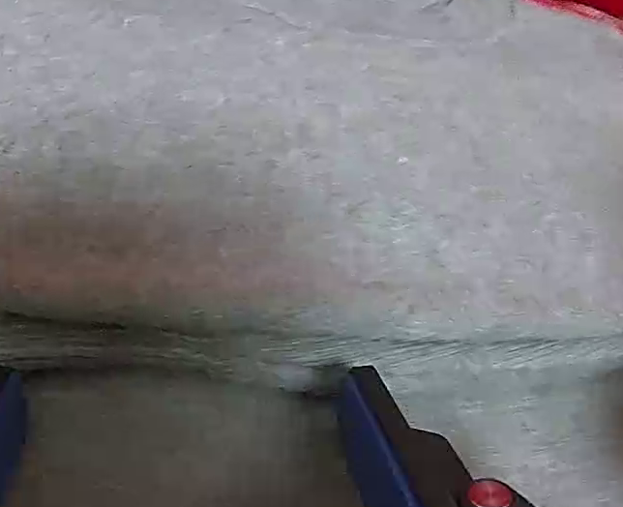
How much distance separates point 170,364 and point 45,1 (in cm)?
15.9

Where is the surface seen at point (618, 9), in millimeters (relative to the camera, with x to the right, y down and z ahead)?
(228, -165, 363)

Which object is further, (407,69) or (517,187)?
(407,69)

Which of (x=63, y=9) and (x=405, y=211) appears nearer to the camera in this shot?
(x=405, y=211)

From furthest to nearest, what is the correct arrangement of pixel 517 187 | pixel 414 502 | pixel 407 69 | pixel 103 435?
pixel 407 69 → pixel 517 187 → pixel 103 435 → pixel 414 502

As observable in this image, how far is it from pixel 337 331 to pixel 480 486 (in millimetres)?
52

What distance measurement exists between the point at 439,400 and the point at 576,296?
4.8 centimetres

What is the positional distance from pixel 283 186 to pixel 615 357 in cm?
11.1

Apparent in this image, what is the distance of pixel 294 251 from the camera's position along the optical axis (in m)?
0.138

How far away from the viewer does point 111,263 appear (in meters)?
0.122

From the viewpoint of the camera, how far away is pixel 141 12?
213mm

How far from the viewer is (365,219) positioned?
0.504 ft

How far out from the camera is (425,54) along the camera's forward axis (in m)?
0.230

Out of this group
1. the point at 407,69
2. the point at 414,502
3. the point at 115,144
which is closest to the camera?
the point at 414,502

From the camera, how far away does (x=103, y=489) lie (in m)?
0.111

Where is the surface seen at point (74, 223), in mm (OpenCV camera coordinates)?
(-53, -6, 126)

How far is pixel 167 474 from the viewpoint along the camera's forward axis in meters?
0.117

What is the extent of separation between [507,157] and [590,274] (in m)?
0.049

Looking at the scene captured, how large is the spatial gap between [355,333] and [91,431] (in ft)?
0.199

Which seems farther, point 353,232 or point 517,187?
point 517,187

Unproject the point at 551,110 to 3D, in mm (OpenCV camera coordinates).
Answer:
(98, -54, 221)

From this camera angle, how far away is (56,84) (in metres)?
0.159

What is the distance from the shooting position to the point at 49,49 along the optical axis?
171 mm
